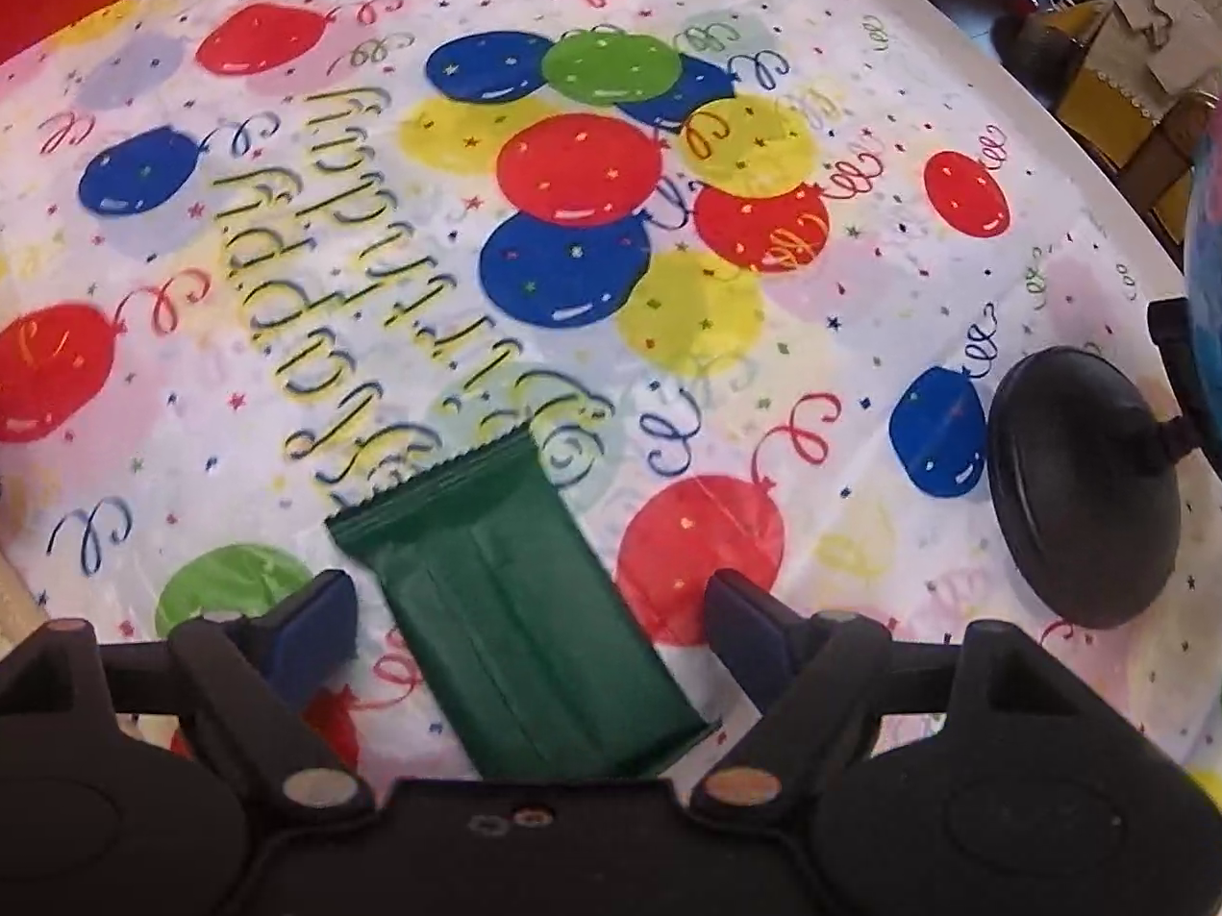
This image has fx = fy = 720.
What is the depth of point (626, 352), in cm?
19.1
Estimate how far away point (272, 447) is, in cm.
17.2
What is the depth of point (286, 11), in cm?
23.9
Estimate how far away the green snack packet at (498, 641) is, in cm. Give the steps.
True span ≈ 4.8 cm
Edges: (427, 685), (610, 575)
Span in the image = √((610 − 427)² + (685 − 575)²) = 214 px
Depth = focal length × true span / span in the image = 720 × 4.8 / 214 = 16.1 cm
